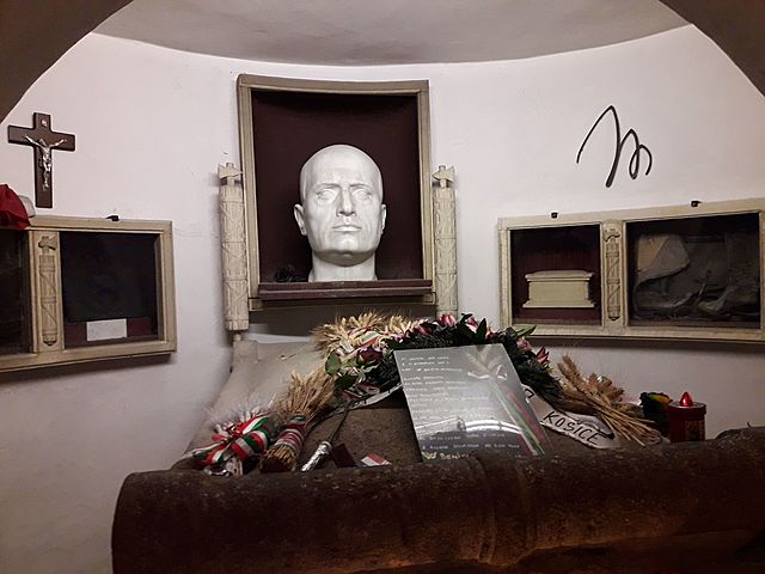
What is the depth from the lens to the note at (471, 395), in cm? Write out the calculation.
Opposite edges: (395, 351), (546, 451)
Real span across the line of sight ≈ 30.6 cm
Span in pixels = √((546 − 395)² + (451 − 351)²) = 181 px
Focal length ≈ 620 px
Distance = focal length × real span ÷ span in pixels = 620 × 30.6 ÷ 181 = 104.8 cm
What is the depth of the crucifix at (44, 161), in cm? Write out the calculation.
Opposite edges: (41, 112), (41, 208)
Real span across the line of sight ≈ 30.1 cm
Span in pixels = 208 − 112 = 96 px
Distance = focal length × real span ÷ span in pixels = 620 × 30.1 ÷ 96 = 194.4 cm
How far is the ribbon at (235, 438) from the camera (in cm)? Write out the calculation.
Opposite edges: (187, 456), (274, 420)
Real span across the line of sight ≈ 16.5 cm
Span in pixels = √((274 − 187)² + (456 − 420)²) = 94 px
Distance = focal length × real span ÷ span in pixels = 620 × 16.5 ÷ 94 = 108.8 cm
